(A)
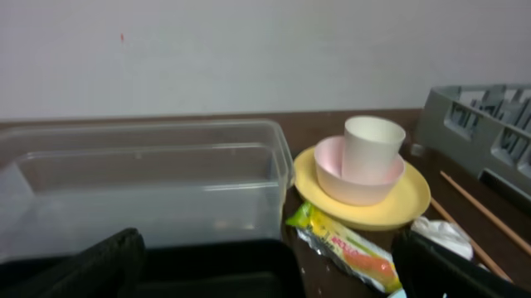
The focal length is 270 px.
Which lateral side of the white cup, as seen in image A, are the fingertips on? left
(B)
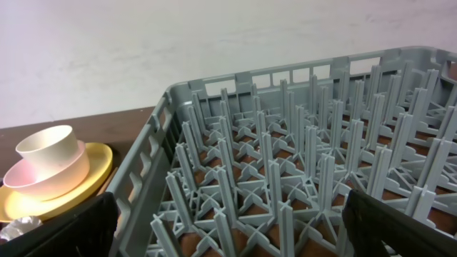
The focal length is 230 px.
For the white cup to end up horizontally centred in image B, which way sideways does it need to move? right
